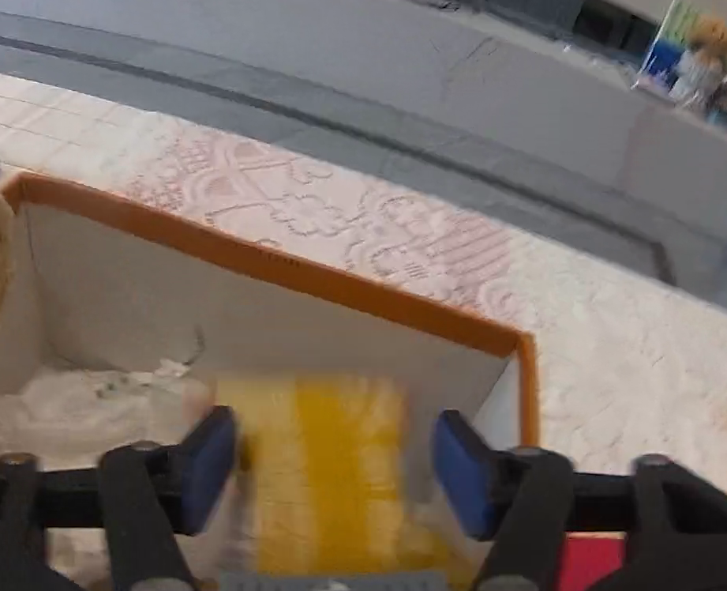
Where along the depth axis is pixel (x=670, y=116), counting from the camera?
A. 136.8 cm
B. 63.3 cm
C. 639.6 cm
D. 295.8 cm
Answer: A.
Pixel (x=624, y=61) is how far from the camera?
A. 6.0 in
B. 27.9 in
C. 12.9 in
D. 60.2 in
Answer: D.
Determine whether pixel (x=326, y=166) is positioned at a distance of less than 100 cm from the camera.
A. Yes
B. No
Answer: A.
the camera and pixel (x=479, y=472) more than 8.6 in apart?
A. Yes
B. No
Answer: B.
